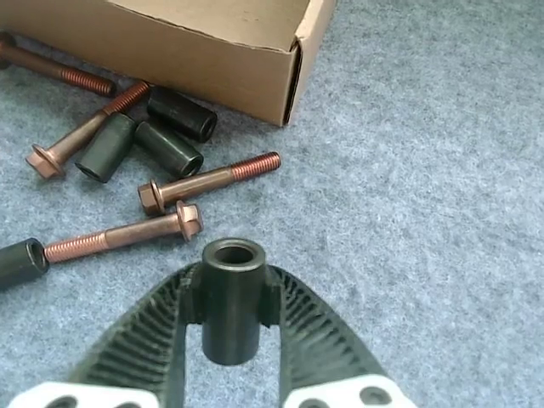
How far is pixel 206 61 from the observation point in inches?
7.13

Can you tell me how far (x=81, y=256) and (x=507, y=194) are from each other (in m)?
0.226

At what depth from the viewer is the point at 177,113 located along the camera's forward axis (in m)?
0.202

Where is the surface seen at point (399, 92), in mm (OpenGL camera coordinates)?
(80, 63, -233)

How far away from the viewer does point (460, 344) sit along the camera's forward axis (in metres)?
0.184

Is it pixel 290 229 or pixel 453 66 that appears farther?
pixel 453 66

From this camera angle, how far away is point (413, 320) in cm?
18.7

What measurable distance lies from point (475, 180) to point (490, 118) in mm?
44

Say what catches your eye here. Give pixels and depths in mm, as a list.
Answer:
- black sleeve (230, 293): 109 mm

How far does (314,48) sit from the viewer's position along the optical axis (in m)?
0.212

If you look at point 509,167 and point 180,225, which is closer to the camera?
point 180,225

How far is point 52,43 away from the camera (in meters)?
0.212

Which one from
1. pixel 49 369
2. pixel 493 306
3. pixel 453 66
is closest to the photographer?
pixel 49 369

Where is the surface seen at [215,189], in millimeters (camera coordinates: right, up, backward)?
(-26, 4, -204)

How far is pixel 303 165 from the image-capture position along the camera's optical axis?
21.2cm

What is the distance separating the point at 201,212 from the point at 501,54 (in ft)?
0.705

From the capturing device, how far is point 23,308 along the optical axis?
0.177m

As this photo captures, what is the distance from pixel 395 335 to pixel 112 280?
137 millimetres
